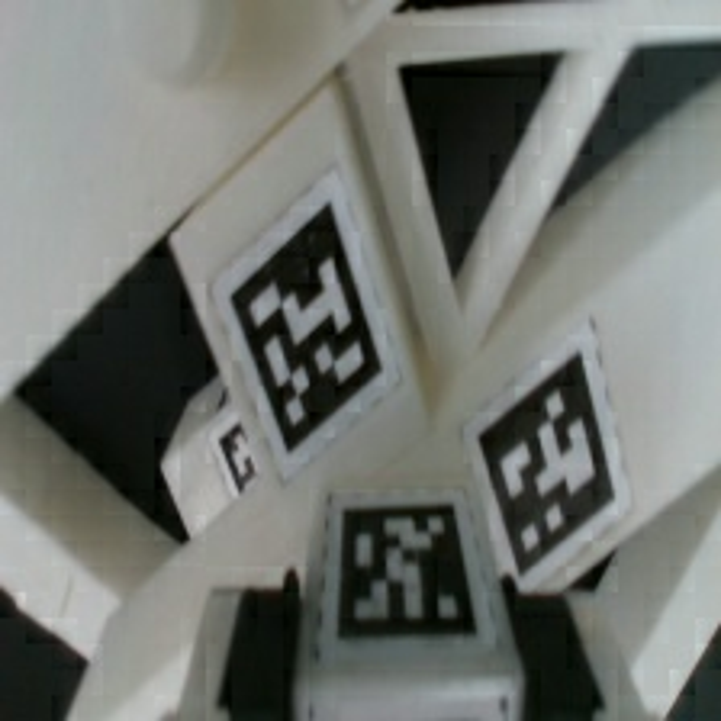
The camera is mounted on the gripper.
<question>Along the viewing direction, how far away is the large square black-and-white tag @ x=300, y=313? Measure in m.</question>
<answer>0.096 m</answer>
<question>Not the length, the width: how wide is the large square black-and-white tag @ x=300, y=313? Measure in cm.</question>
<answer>2.8 cm</answer>
